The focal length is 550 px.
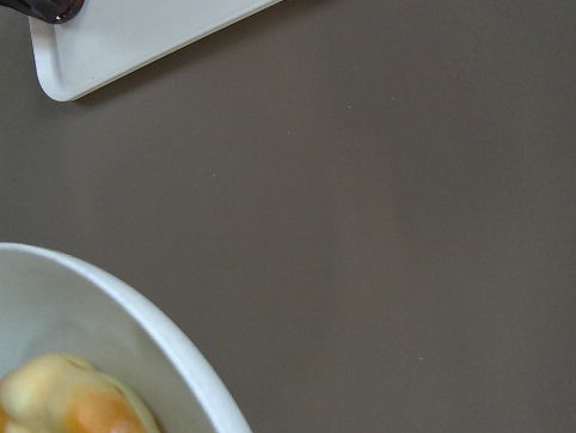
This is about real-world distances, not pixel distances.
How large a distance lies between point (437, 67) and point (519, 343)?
147 mm

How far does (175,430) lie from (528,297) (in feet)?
0.628

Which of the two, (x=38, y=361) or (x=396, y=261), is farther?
(x=396, y=261)

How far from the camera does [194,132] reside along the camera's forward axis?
379mm

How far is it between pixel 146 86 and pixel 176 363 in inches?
11.76

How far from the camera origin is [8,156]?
1.602 ft

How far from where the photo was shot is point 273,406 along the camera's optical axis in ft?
1.164

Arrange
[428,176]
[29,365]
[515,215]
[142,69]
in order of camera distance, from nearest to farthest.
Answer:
[29,365] → [515,215] → [428,176] → [142,69]

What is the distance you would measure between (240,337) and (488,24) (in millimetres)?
237

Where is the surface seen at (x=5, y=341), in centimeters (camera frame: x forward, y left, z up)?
(21.4, 11.1, -4.9)

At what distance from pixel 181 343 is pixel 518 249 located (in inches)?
7.65

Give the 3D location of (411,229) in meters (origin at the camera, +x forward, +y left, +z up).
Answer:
(0.305, -0.068, -0.007)

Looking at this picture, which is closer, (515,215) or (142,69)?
(515,215)

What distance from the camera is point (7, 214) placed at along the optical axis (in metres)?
0.492

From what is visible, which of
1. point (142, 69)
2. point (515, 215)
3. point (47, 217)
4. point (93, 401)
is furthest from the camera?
point (47, 217)

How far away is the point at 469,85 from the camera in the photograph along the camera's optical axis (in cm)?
28.7

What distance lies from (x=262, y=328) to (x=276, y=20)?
0.640 feet

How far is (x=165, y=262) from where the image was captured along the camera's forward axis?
0.397m

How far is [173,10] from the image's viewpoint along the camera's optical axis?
1.254 ft

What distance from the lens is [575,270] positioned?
26.7 cm

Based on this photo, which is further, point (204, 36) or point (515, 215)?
point (204, 36)

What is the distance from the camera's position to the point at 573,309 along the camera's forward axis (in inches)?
10.55

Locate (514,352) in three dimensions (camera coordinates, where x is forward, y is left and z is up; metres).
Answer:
(0.282, -0.113, -0.068)
